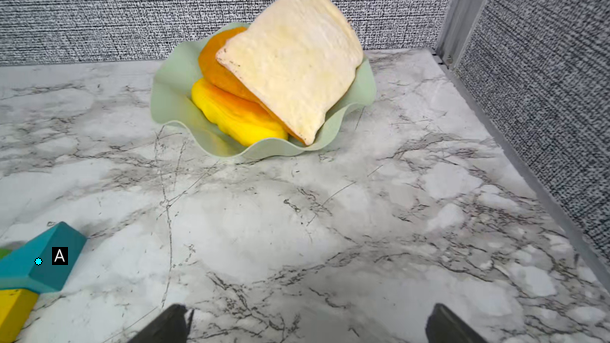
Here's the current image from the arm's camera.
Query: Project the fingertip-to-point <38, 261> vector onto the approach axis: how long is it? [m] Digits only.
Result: 0.069
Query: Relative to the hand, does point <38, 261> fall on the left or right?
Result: left
